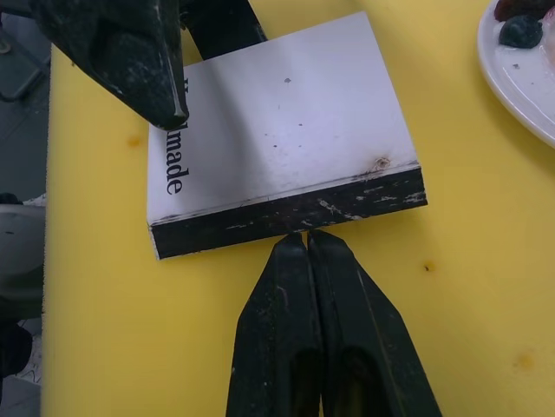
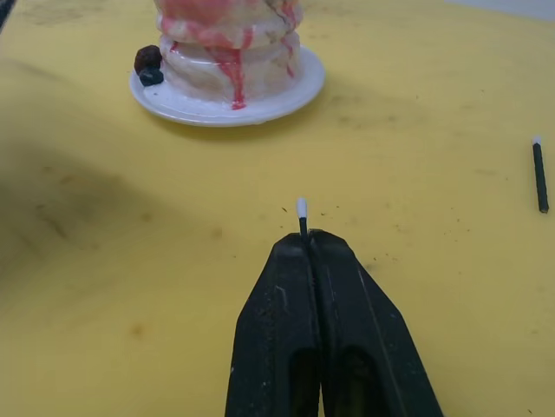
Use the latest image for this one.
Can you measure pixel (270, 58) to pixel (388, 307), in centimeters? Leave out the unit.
15.1

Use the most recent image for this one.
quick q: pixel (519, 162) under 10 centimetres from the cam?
no

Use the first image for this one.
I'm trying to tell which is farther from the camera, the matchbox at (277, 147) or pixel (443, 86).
pixel (443, 86)

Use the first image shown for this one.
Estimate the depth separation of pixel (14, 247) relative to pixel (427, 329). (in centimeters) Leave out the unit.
16.4

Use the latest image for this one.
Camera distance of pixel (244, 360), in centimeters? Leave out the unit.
5.9

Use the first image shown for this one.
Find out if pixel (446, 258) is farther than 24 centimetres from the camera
no

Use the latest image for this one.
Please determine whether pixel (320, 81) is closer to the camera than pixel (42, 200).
no

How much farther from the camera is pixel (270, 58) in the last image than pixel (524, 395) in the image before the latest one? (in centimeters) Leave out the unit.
9.1

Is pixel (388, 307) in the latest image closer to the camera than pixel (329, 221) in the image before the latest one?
yes

